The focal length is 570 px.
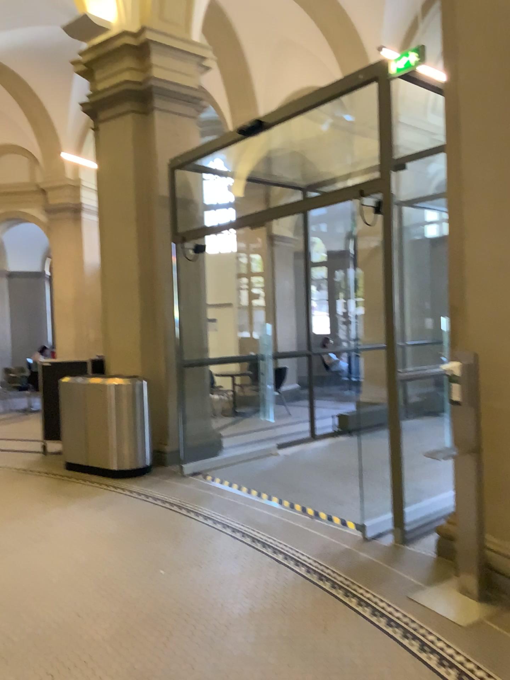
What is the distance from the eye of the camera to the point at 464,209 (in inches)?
130

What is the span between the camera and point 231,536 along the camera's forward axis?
4180 mm

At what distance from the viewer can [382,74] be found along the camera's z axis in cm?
383

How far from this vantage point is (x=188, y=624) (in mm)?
2943

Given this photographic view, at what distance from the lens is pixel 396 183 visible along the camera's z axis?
3.80m

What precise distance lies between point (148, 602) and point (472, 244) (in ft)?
9.05

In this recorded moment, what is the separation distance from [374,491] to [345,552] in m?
1.26

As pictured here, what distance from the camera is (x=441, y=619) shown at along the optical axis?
289 cm

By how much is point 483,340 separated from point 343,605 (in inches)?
66.0

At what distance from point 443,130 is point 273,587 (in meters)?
3.00

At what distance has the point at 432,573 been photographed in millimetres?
3410

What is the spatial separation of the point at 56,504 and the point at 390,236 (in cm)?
357

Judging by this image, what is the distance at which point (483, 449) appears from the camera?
303cm

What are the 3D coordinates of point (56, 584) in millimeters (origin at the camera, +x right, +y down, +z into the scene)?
(-1212, 1541, 3463)

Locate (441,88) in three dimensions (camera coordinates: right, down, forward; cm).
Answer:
(122, -160, 370)

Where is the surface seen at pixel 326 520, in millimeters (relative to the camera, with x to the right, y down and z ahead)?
(572, 1476, 4441)

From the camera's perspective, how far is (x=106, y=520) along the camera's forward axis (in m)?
4.53

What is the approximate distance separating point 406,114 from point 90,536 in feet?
12.4
